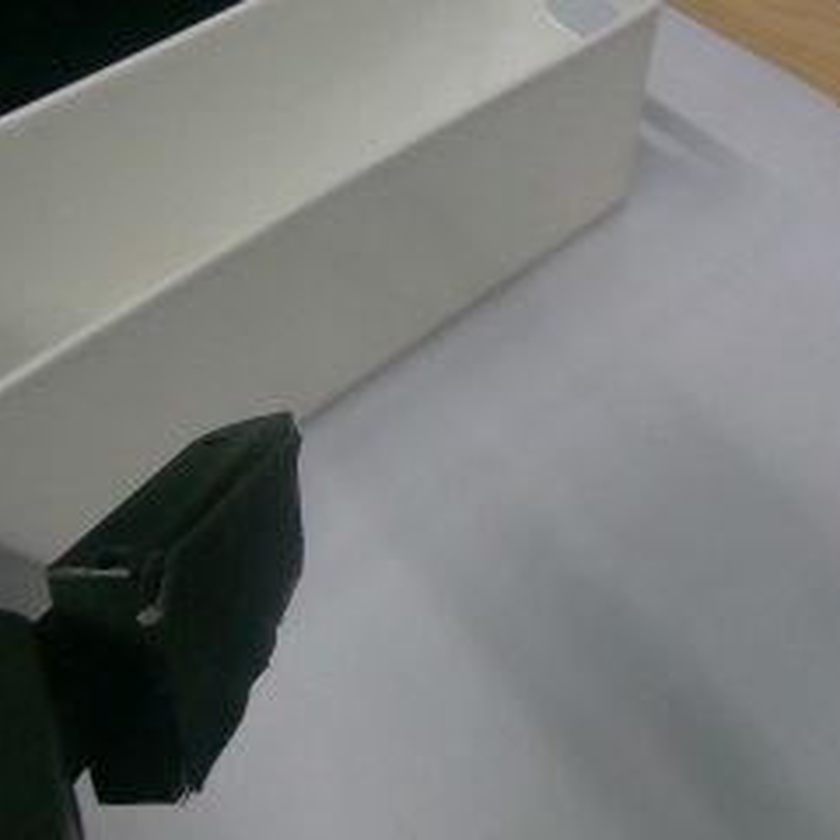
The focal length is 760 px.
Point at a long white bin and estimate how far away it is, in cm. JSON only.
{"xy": [145, 264], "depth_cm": 29.1}
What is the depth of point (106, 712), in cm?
6.5
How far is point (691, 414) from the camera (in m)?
0.274
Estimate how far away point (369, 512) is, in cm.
26.2
